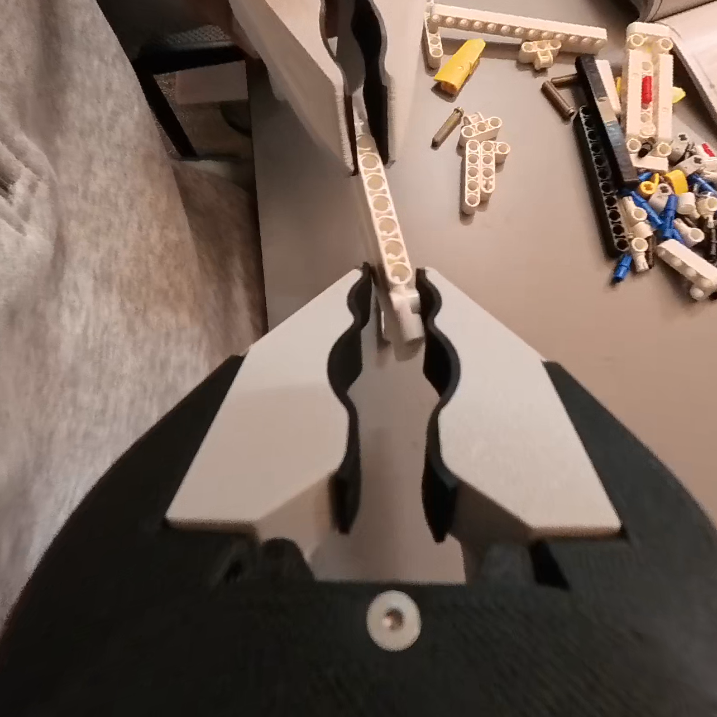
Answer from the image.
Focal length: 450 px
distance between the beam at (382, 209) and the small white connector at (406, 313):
3.6cm
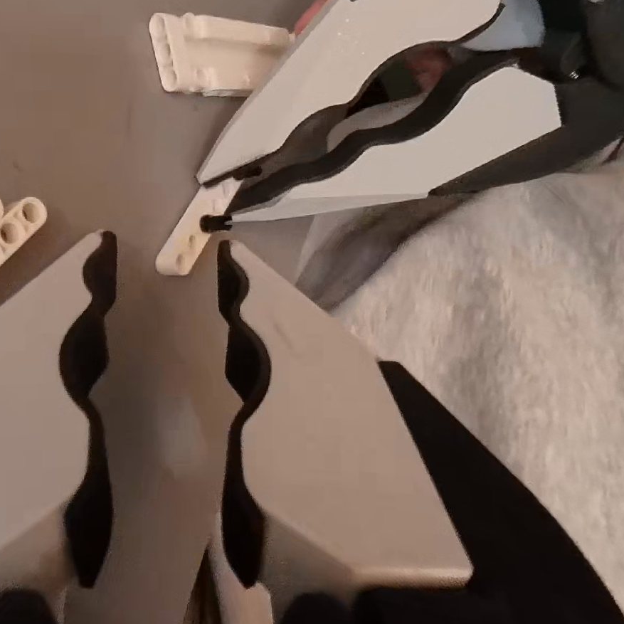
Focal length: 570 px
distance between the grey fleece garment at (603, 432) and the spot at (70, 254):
22.2cm
